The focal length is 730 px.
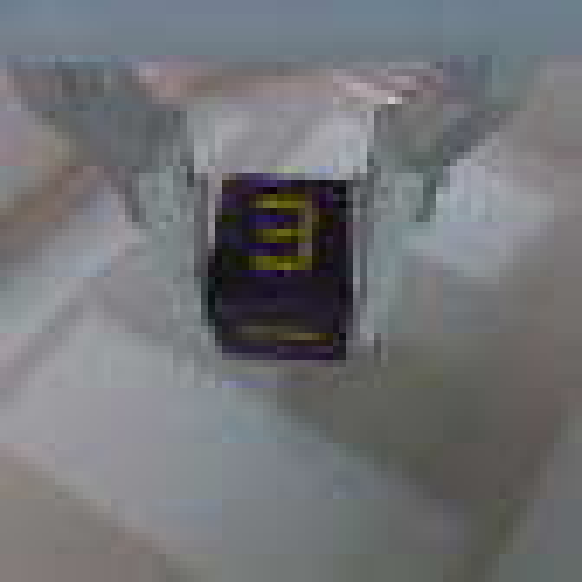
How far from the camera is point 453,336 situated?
230mm

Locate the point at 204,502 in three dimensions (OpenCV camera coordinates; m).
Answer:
(-0.026, 0.059, 0.203)

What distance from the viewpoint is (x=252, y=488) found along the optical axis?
205 millimetres

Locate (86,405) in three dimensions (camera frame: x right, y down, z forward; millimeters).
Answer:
(-64, 35, 223)

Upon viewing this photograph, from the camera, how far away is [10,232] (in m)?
0.266

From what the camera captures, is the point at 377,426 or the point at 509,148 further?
the point at 509,148

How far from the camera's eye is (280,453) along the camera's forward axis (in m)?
0.210

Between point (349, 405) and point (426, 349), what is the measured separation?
31 mm

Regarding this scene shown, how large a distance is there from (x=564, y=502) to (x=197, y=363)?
0.371 ft

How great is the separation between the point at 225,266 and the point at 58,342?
0.075 meters

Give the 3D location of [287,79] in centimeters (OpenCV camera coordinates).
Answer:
(-0.4, -8.9, 30.4)

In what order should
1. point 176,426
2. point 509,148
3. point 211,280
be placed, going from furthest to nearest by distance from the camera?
point 509,148
point 176,426
point 211,280

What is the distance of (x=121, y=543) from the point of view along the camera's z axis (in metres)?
0.198

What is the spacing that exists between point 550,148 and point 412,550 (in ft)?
0.518

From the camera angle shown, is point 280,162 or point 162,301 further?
point 280,162

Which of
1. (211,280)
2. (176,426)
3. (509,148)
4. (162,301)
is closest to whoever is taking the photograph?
(211,280)

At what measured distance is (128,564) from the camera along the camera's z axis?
194 millimetres

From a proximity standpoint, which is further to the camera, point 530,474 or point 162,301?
point 162,301

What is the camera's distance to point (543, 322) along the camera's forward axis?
23.1cm

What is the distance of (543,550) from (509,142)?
0.501 feet

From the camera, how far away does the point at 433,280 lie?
0.797 feet

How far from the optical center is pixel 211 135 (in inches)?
11.30

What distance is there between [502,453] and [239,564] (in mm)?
79
